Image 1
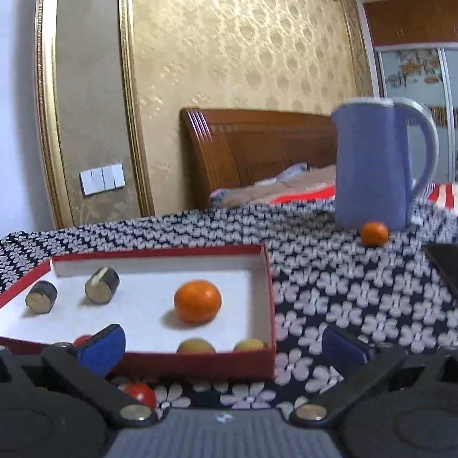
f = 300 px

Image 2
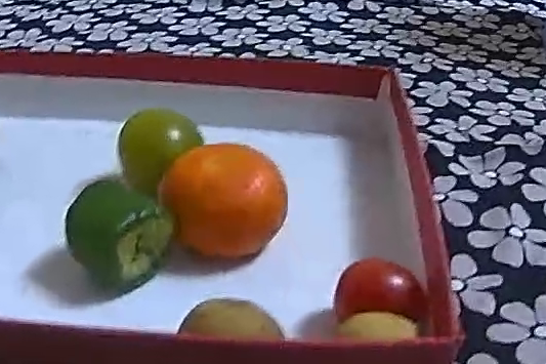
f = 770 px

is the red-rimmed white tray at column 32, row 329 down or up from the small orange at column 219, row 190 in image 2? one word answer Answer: down
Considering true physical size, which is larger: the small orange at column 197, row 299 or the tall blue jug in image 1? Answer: the tall blue jug
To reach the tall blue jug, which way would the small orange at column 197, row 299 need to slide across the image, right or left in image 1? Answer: right
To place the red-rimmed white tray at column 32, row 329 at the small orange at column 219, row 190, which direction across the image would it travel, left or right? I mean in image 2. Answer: right
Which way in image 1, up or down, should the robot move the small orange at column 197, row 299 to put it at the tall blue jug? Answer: up
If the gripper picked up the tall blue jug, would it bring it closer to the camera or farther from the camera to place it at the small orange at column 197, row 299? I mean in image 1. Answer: closer
